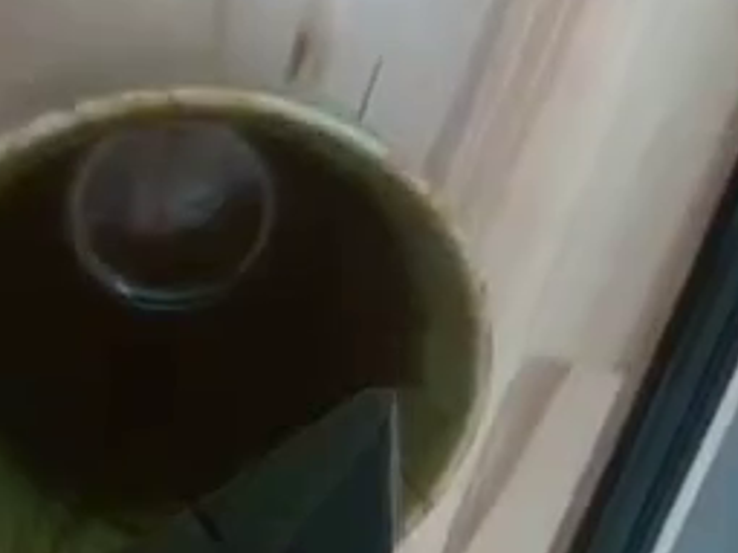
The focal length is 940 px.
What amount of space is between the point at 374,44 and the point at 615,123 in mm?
81

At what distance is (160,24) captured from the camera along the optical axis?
24.7 cm

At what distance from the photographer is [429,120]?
0.27 metres

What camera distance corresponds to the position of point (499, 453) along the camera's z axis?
319 mm

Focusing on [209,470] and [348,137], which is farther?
[209,470]

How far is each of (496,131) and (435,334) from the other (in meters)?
0.12

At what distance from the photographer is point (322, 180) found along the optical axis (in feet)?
0.81

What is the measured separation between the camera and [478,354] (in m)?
0.17

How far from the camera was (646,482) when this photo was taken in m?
0.33

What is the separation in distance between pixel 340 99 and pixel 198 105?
12.4cm

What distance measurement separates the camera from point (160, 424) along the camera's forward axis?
0.733ft

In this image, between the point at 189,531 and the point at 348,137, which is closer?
the point at 189,531

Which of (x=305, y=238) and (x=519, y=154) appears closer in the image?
(x=305, y=238)

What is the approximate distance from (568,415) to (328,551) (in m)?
0.26

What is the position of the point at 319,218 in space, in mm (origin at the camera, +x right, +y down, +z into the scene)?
(-12, -15, 251)

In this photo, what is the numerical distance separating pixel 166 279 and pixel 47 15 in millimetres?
74

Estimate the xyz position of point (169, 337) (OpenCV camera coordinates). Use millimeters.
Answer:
(-52, 16, 262)

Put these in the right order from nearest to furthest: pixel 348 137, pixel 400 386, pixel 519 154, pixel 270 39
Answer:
pixel 348 137 → pixel 400 386 → pixel 270 39 → pixel 519 154

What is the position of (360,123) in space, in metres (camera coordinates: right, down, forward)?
(-0.002, -0.043, 0.268)

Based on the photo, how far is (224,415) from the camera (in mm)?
225

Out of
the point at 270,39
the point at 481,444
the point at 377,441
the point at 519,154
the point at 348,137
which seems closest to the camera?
the point at 377,441

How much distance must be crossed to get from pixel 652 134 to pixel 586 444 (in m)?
0.11

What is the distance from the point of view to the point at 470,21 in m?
0.27
